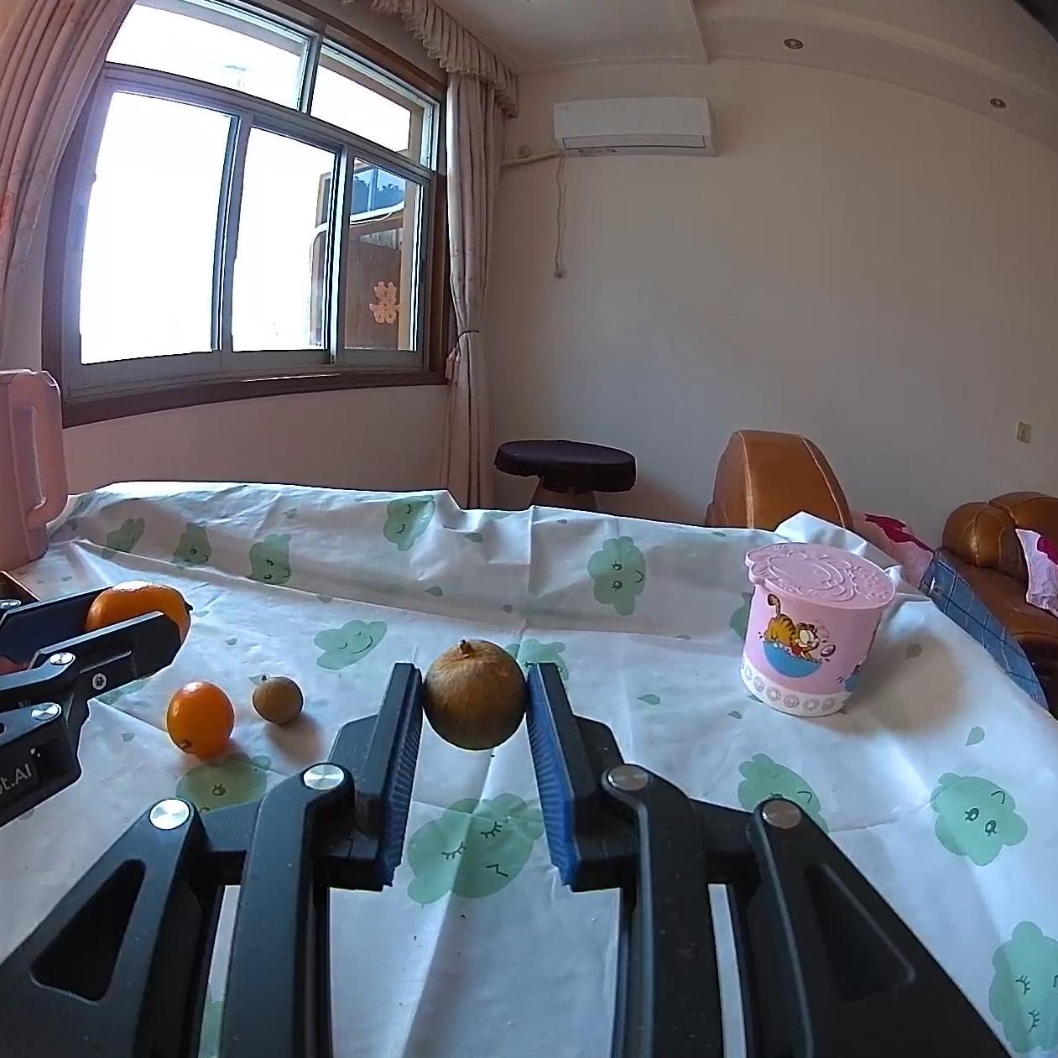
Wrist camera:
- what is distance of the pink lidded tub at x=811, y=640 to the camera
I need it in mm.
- 241 millimeters.
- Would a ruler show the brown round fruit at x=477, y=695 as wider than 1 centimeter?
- Yes
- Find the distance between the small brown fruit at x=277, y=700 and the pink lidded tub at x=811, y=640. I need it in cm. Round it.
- About 29 centimeters apart.
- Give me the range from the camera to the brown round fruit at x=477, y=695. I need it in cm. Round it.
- The camera is 11 centimeters from the brown round fruit at x=477, y=695.
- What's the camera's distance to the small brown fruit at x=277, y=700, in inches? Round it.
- That's 10 inches.
